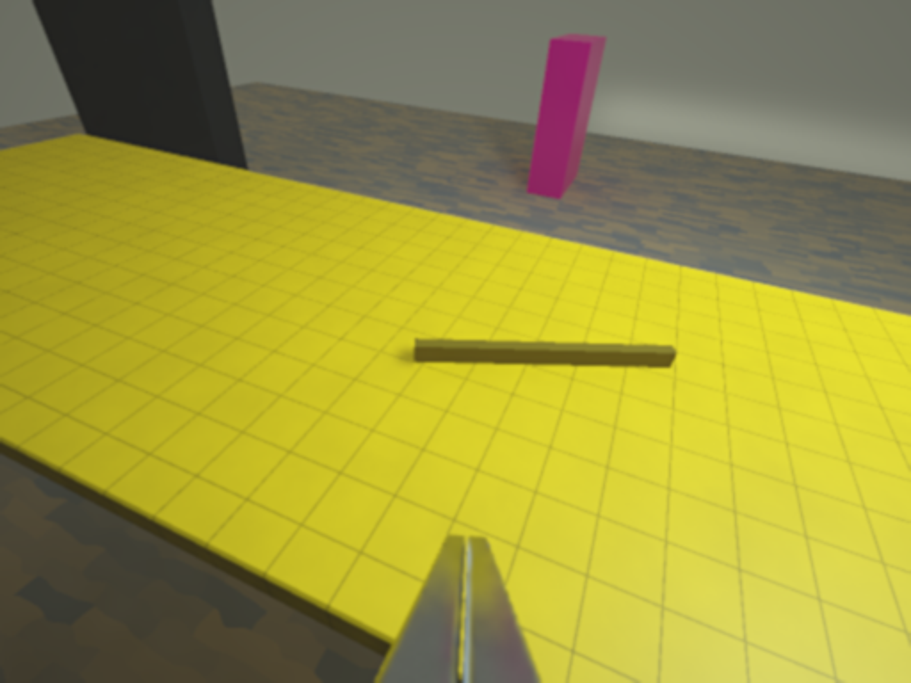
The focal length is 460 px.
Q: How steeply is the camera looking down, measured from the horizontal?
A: Approx. 38°.
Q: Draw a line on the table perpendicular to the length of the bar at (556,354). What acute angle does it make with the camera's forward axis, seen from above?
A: Approx. 2°.
